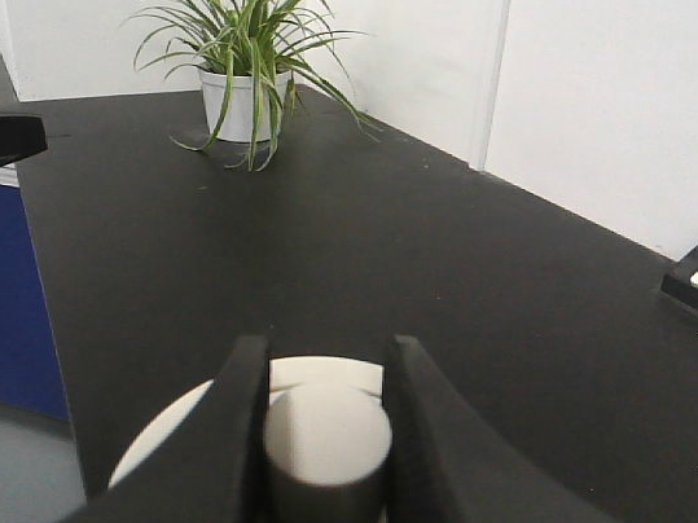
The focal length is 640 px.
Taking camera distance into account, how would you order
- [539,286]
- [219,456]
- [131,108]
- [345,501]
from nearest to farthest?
[219,456] → [345,501] → [539,286] → [131,108]

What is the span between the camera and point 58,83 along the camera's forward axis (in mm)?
1357

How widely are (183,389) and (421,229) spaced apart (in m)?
0.435

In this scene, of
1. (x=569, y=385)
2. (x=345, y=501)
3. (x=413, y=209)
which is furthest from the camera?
(x=413, y=209)

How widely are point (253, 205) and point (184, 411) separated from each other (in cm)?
80.8

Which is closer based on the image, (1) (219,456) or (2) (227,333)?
(1) (219,456)

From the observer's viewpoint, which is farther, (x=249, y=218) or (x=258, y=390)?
(x=249, y=218)

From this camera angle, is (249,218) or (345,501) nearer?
(345,501)

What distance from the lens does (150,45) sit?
1.416 meters

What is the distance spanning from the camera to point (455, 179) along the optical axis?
106.7cm

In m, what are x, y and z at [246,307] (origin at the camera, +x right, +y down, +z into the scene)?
(-0.109, 0.049, 0.681)

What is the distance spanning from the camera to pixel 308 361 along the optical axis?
0.515 feet

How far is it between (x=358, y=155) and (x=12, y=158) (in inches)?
32.36

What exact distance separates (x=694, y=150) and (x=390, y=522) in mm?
810

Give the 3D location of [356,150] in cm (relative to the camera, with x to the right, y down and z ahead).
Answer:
(1.6, -20.6, 116.7)

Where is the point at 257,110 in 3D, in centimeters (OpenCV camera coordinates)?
(-15.1, -25.0, 103.4)

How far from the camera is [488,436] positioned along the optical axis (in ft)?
0.291

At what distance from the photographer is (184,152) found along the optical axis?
1102 mm

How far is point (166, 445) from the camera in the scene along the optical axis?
0.079m

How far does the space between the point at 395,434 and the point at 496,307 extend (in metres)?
0.625

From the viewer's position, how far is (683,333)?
687 mm

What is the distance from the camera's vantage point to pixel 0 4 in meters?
1.347

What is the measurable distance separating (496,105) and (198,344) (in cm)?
68.4
